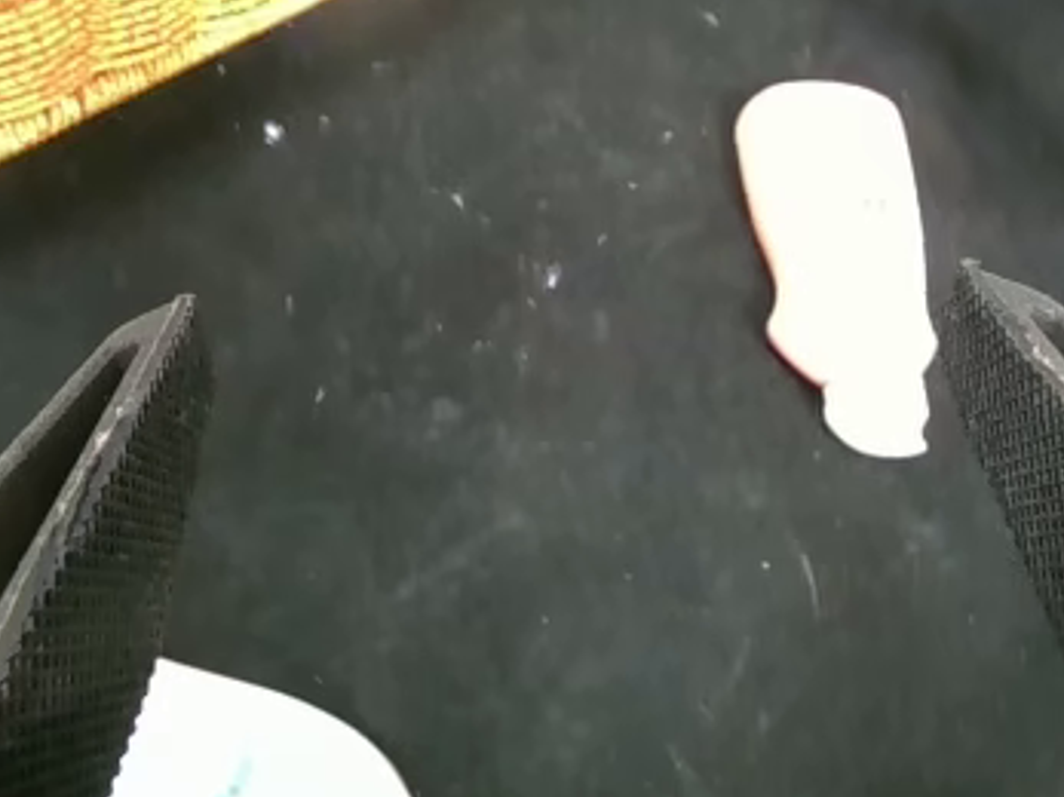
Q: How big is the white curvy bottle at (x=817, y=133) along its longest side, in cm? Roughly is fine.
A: 12 centimeters
